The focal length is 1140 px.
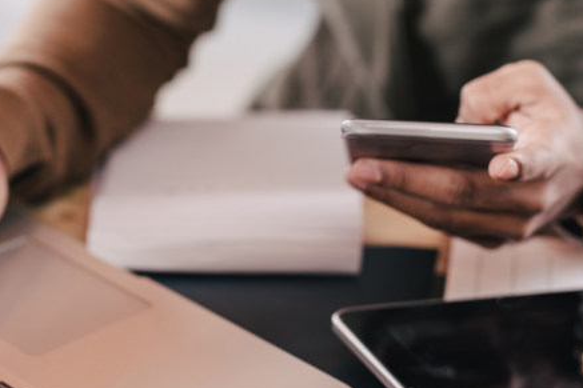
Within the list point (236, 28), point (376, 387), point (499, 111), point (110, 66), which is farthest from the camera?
point (236, 28)

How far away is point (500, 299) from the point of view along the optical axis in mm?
677

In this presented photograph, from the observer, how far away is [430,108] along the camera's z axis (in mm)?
1137

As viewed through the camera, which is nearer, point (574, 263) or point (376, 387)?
point (376, 387)

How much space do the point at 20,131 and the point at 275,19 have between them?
2.09m

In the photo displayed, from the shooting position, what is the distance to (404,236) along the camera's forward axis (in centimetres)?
83

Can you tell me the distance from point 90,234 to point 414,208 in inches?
8.5

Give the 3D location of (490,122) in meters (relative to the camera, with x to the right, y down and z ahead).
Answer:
(0.13, -0.05, 0.76)

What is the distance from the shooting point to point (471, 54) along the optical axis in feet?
3.57

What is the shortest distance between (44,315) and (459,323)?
238 millimetres

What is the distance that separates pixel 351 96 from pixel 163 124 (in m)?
0.34

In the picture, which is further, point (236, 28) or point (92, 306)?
point (236, 28)

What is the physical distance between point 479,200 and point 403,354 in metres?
0.15

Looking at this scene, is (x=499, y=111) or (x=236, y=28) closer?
(x=499, y=111)

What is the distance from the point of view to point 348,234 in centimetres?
76

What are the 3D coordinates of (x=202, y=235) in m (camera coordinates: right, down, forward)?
(-0.06, 0.03, 0.76)

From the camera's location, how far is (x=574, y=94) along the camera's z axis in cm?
110

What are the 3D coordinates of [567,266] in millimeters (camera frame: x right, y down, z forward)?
(184, 48, 787)

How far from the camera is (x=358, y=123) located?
0.65 m

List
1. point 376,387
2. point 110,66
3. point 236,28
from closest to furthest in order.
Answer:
point 376,387, point 110,66, point 236,28

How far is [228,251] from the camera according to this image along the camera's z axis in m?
0.76

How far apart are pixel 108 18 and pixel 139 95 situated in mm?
80

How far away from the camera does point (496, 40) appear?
1.08 metres
